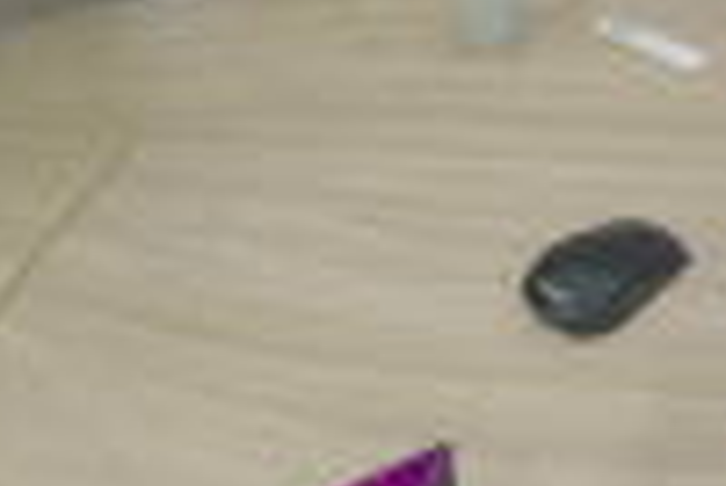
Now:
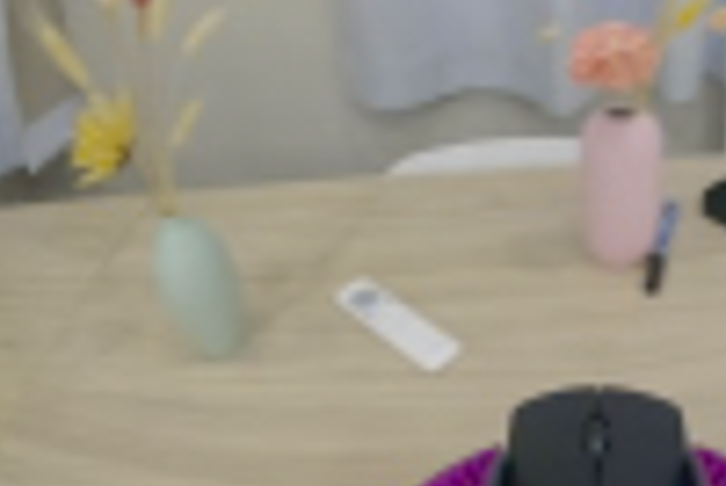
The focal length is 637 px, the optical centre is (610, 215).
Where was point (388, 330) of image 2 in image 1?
[645, 45]
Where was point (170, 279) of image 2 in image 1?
out of view
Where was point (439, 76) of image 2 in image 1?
out of view
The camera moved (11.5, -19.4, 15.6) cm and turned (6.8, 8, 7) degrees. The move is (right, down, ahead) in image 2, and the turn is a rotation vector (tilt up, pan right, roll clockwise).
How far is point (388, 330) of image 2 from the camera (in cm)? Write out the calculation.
Match in image 1: (645, 45)
Lens distortion: too large to triangulate
Depth ~ 50.7 cm
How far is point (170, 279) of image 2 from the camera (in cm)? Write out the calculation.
Match in image 1: out of view, so can't triangulate
Depth ~ 40.6 cm
